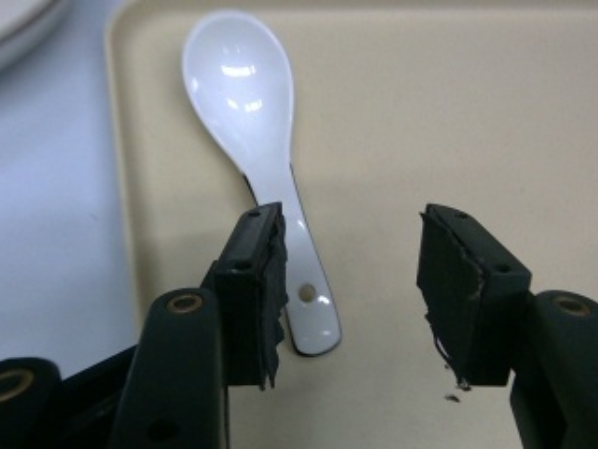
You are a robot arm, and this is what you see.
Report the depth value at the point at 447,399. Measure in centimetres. It's 14.4 centimetres away.
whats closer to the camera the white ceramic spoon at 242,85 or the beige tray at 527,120 Should be the white ceramic spoon.
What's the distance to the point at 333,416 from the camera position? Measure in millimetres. It's 136 millimetres away.
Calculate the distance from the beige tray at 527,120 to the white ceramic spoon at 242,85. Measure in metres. 0.149 metres or so.
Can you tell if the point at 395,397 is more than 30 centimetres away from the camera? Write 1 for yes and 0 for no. 0
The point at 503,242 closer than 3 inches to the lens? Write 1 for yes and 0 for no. 0
